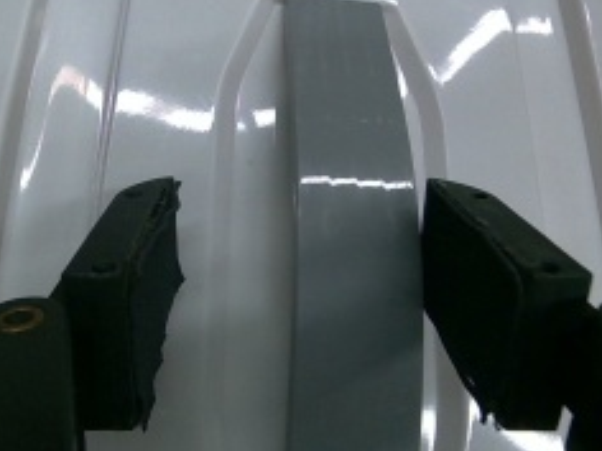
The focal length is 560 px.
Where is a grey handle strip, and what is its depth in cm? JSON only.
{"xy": [358, 317], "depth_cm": 9.2}
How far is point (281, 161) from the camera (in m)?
0.136
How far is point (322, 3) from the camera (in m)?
0.143
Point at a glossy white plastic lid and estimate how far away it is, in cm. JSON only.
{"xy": [110, 82], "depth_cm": 13.5}
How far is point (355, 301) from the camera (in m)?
0.093
